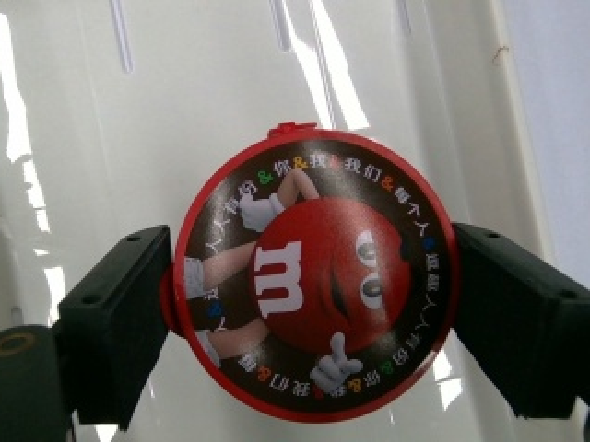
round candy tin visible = Yep.
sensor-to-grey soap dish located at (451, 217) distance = No grey soap dish in view.
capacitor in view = Nope.
